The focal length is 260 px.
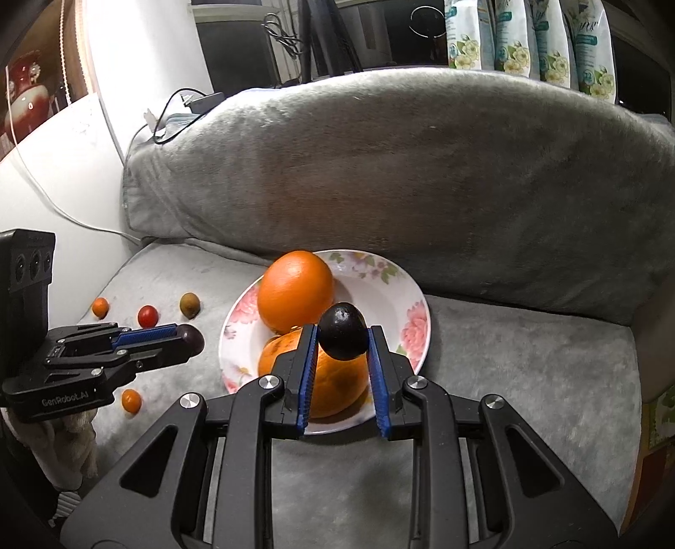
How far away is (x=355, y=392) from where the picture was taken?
0.469ft

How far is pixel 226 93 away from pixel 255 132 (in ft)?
2.311

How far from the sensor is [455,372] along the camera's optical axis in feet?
0.582

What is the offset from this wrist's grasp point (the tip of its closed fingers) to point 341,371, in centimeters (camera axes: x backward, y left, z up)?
(-0.8, 0.0, -2.2)

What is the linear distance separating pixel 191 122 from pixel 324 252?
24.6cm

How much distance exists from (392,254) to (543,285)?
148 millimetres

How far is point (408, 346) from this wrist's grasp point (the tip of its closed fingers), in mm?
76

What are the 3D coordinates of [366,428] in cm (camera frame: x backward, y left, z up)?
(-16.1, -2.0, -11.6)

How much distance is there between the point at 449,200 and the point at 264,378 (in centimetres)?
17.1

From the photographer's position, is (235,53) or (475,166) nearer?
(475,166)

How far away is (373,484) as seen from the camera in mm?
128

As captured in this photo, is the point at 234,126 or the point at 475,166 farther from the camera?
the point at 234,126

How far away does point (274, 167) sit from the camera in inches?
8.46

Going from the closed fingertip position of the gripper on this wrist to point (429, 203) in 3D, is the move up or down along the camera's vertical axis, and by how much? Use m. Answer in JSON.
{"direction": "up", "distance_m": 0.085}

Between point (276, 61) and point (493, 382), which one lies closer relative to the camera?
point (493, 382)

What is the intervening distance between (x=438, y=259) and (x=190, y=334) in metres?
0.210

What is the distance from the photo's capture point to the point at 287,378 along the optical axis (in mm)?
83

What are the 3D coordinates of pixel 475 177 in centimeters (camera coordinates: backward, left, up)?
(-15.8, -9.6, 6.3)

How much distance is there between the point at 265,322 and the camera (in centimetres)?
21.0

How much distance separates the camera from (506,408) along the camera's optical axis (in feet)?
0.197

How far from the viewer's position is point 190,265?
36.5 cm

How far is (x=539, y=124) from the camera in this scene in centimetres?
11.0

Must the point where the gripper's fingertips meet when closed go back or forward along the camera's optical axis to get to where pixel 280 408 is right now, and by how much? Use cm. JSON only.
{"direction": "back", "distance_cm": 5.9}

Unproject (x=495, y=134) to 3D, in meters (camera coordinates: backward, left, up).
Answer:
(-0.131, -0.102, 0.086)

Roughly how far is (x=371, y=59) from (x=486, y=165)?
3.422 feet

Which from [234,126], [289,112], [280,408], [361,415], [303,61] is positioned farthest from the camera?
[303,61]

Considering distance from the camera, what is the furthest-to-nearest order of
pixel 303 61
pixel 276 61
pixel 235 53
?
pixel 276 61 → pixel 235 53 → pixel 303 61
